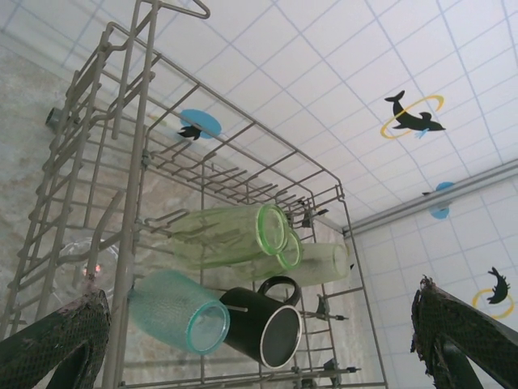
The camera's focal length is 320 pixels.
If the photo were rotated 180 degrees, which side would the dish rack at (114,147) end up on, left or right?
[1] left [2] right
[2]
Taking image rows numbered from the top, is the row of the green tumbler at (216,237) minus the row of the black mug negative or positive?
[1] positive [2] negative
[2]
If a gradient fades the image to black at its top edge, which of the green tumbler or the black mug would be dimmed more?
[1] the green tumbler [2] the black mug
[1]
